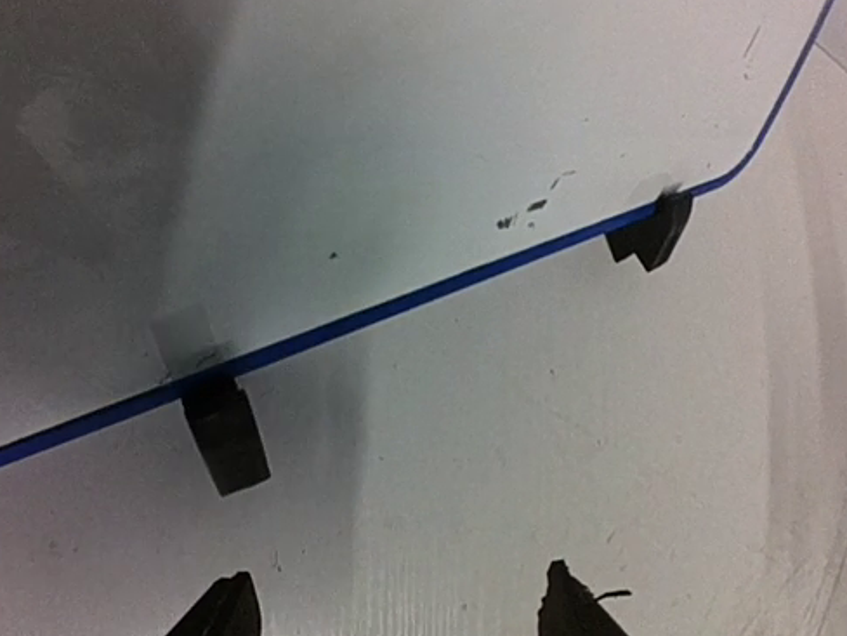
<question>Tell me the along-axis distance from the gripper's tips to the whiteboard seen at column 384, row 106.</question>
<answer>0.03 m from the fingertips.</answer>
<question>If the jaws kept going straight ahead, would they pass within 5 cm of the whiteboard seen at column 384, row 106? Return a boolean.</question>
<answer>false</answer>
